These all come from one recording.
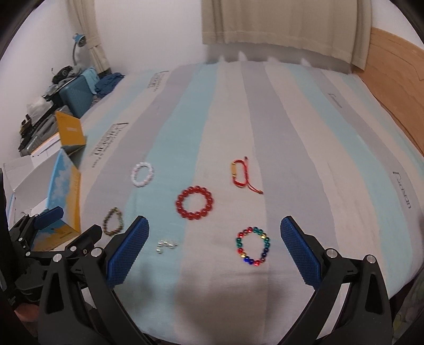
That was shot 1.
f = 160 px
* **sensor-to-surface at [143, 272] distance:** 0.23 meters
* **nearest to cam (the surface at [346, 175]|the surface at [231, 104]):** the surface at [346, 175]
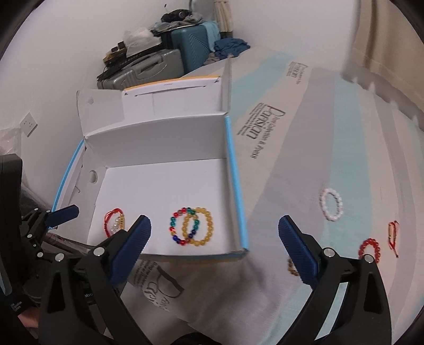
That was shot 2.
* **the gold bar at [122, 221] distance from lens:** 0.29 meters
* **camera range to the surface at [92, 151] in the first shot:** 0.48 meters
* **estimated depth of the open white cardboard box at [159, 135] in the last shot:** 0.31 meters
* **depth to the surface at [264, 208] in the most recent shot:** 0.30 meters
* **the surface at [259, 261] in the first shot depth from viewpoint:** 0.24 meters
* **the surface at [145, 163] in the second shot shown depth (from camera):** 0.37 meters
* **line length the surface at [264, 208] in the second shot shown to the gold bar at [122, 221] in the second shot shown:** 0.29 meters
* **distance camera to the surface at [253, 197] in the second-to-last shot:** 0.32 meters
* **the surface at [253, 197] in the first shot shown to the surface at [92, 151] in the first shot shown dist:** 0.57 meters
